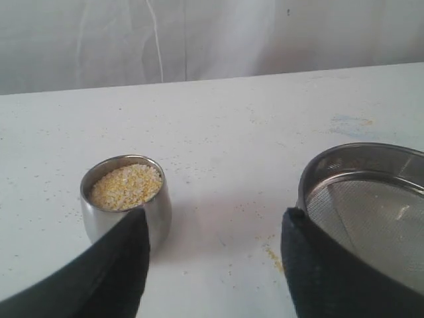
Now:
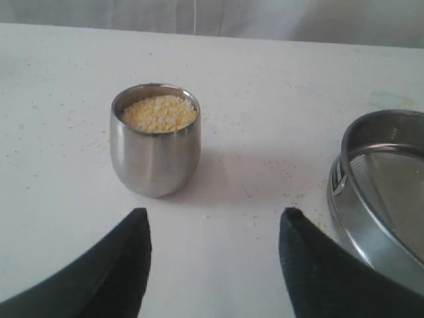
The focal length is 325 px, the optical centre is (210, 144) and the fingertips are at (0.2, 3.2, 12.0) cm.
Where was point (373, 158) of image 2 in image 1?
[335, 189]
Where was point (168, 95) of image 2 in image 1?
[135, 164]
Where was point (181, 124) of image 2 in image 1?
[147, 194]
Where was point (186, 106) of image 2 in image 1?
[151, 175]
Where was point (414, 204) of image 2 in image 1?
[376, 229]
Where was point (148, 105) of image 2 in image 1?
[115, 177]
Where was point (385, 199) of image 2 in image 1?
[349, 228]
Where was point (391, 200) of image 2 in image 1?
[354, 228]
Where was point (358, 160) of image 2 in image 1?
[320, 194]
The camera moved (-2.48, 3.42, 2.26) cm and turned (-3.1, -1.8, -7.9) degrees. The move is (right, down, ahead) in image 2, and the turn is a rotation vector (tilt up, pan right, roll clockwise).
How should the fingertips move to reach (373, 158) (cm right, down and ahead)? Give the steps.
In image 1: (335, 189)
Lens distortion: small
Corrected for the turn = (335, 189) rotated by (3.1, 1.8, 7.9) degrees = (340, 189)
Shift in x = 340 - 373 = -33 px
Pixels from centre = 340 - 210 = 130 px
Depth = (focal length * move right - pixels from centre * move ahead) / shift = (325 * (-2.48) - 130 * 2.26) / (-33) = (-806 - 293.8) / (-33) = -1099.8 / (-33) = 33.3 cm
Right of the camera ≈ 16.4 cm
Down from the camera ≈ 1.4 cm
Offset = (right, down, depth) - fingertips = (16.4, 1.4, 33.3) - (0.2, 3.2, 12.0) = (16.2, -1.8, 21.3) cm
Between the fingers? no
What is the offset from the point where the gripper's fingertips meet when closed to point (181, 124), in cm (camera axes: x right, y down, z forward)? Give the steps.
In image 1: (147, 194)
Lens distortion: small
Corrected for the turn = (147, 194) rotated by (3.1, 1.8, 7.9) degrees = (153, 168)
Shift in y = 168 - 124 = 44 px
Pixels from centre = 168 - 144 = 24 px
Depth = (focal length * move down - pixels from centre * move ahead) / shift = (325 * 3.42 - 24 * 2.26) / 44 = (1111.5 - 54.24) / 44 = 1057.26 / 44 = 24.0 cm
Right of the camera = (x - centre x) * depth / focal length = (181 - 210) * 24.0 / 325 = -2.1 cm
Down from the camera = (y - centre y) * depth / focal length = (124 - 144) * 24.0 / 325 = -1.5 cm
Offset = (right, down, depth) - fingertips = (-2.1, -1.5, 24.0) - (0.2, 3.2, 12.0) = (-2.3, -4.7, 12.0) cm
Between the fingers? no
